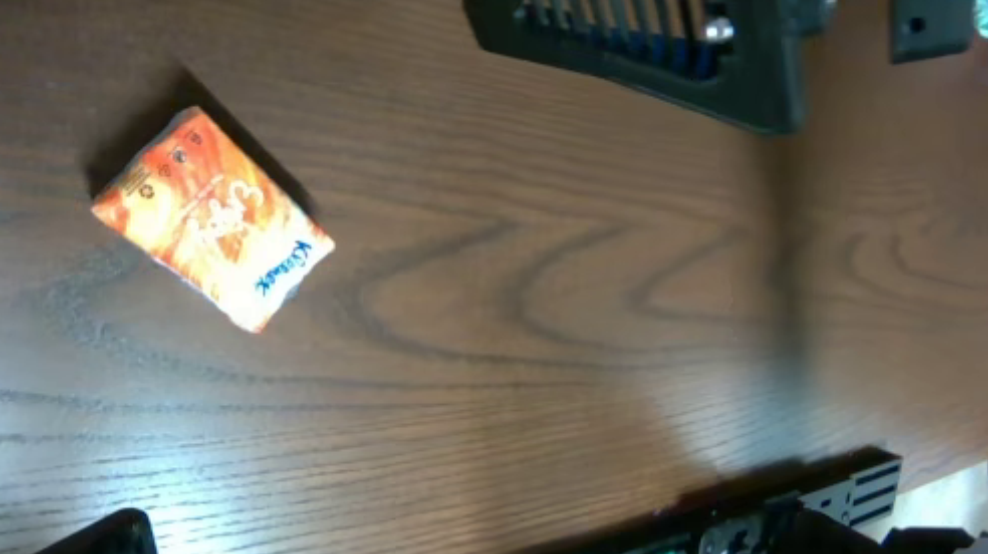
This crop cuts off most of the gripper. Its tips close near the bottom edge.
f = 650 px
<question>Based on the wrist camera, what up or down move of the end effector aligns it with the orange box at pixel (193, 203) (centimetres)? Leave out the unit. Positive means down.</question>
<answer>-0.6</answer>
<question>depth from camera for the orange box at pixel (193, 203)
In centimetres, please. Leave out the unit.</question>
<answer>23.2</answer>
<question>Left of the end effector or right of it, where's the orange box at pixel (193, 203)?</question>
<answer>left</answer>
